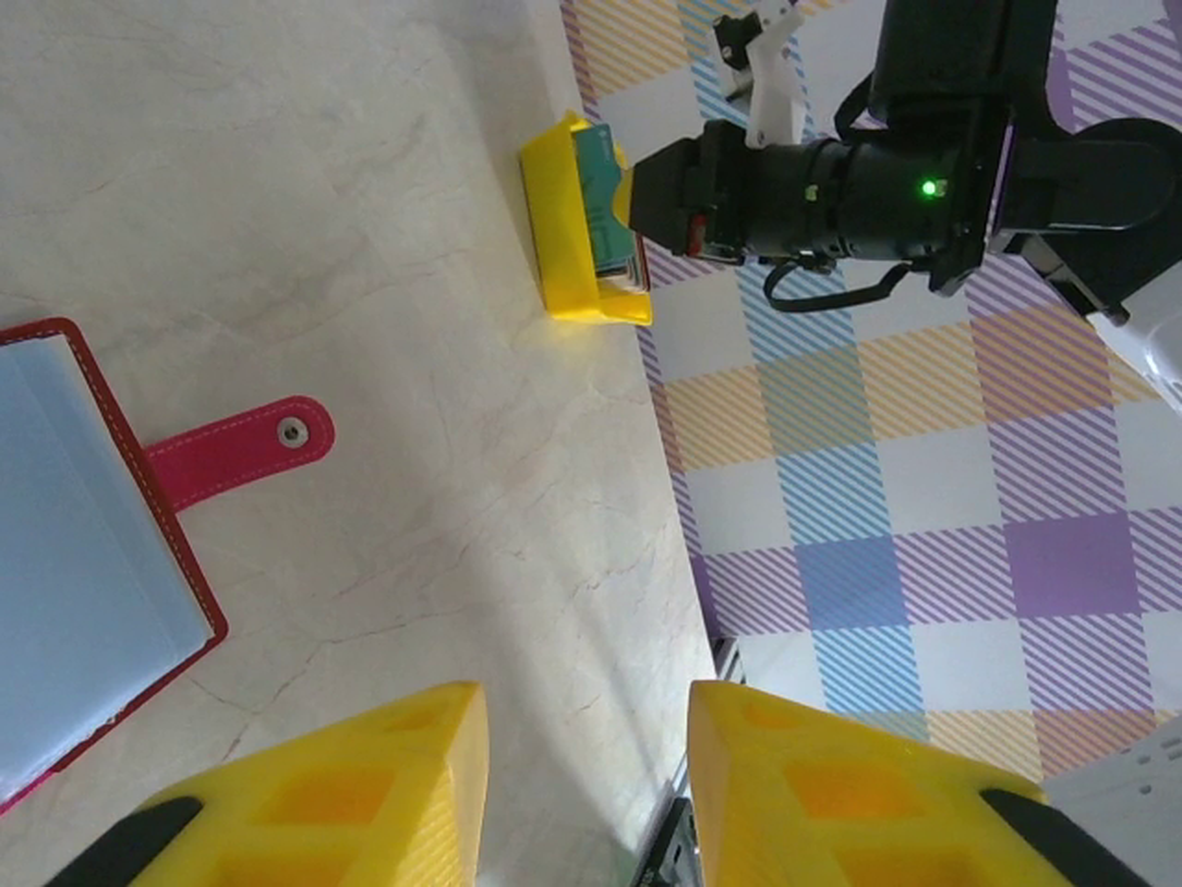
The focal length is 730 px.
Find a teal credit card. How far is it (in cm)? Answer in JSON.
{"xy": [614, 244], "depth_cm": 44.4}
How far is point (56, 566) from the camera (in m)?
0.178
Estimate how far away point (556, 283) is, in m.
0.460
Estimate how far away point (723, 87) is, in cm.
38.0
